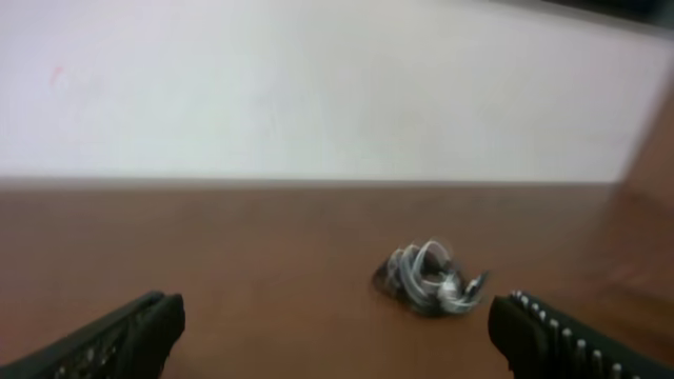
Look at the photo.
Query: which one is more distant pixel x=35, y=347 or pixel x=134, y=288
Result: pixel x=134, y=288
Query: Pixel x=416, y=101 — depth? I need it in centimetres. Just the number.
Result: 65.1
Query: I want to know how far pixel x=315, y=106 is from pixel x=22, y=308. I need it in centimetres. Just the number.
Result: 45.8
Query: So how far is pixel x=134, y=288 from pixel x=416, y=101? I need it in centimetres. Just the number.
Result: 54.1
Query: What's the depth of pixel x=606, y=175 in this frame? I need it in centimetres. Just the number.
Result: 89.1
